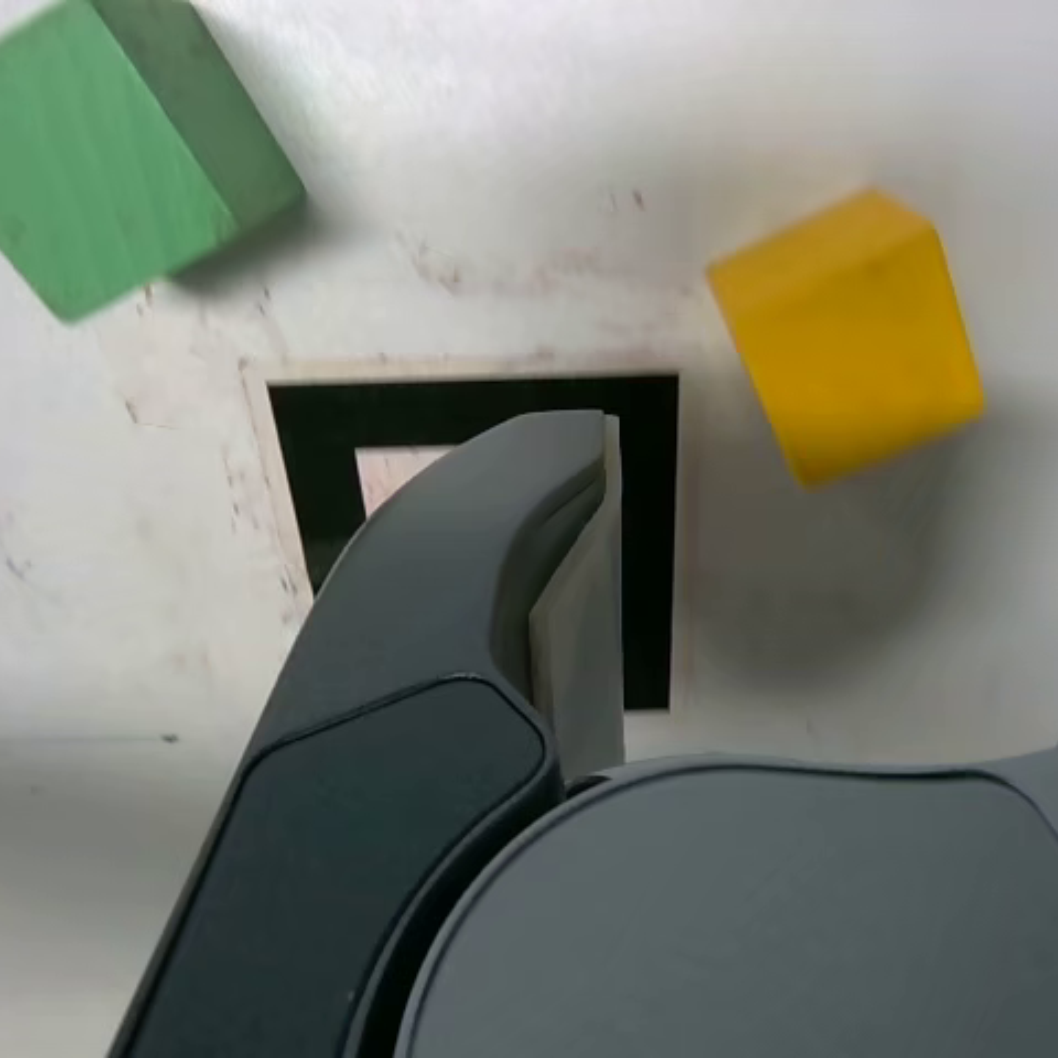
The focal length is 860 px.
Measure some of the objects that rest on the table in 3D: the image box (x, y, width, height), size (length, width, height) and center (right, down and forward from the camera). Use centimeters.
yellow cube: [708, 190, 275, 295]; [4.2, 4.0, 4.1]; [6.3, -4.2, 17.7] cm

